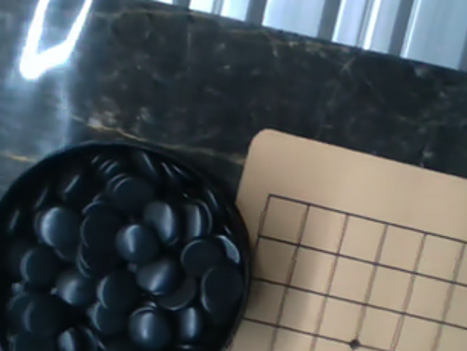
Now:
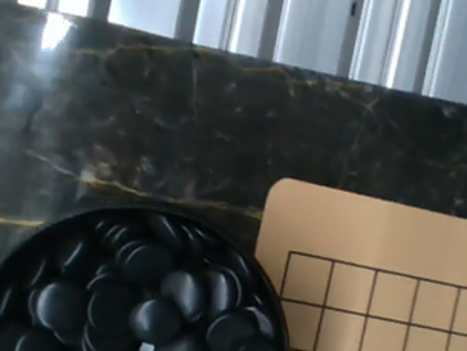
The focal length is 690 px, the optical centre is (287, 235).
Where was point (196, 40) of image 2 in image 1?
[192, 6]
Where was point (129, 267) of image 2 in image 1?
[116, 195]
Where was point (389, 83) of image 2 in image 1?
[366, 45]
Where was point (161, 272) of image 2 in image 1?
[143, 201]
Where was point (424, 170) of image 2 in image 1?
[395, 125]
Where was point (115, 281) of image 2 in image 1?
[107, 208]
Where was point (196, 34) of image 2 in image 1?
[192, 0]
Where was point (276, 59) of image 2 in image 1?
[263, 22]
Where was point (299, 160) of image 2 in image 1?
[280, 113]
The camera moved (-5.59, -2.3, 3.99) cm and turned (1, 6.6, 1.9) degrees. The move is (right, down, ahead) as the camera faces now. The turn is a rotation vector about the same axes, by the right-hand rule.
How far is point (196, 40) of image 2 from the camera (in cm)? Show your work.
Same point in image 1: (192, 6)
Lens distortion: small
Without the rotation = (192, 6) rotated by (-1, -6.6, -1.9) degrees = (103, 19)
Parallax in x = 103 − 196 = -93 px
Pixels from centre = 103 − 287 = -184 px
Depth = (focal length × move right − pixels from centre × move ahead) / parallax = (690 × (-5.59) − (-184) × 3.99) / (-93) = (-3857.1 − (-734.16)) / (-93) = -3122.94 / (-93) = 33.6 cm
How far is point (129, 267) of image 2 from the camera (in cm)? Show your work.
Same point in image 1: (116, 195)
Lens distortion: small
Without the rotation = (116, 195) rotated by (-1, -6.6, -1.9) degrees = (28, 213)
Parallax in x = 28 − 129 = -101 px
Pixels from centre = 28 − 287 = -259 px
Depth = (focal length × move right − pixels from centre × move ahead) / parallax = (690 × (-5.59) − (-259) × 3.99) / (-101) = (-3857.1 − (-1033.41)) / (-101) = -2823.69 / (-101) = 28.0 cm
